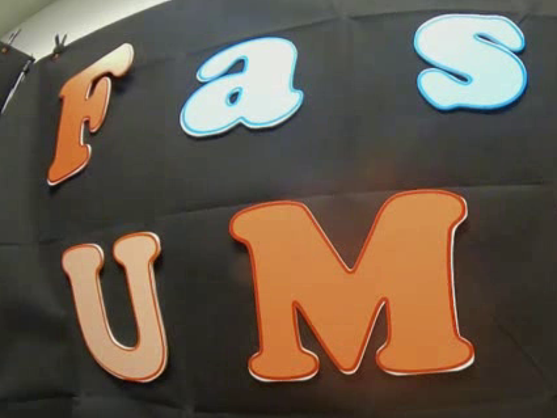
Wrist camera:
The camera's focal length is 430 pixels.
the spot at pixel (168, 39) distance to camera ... 105.2 cm
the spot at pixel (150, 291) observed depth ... 86.5 cm
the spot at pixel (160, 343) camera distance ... 83.3 cm
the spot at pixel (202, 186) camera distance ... 87.1 cm
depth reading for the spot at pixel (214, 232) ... 83.6 cm
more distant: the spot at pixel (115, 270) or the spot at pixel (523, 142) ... the spot at pixel (115, 270)
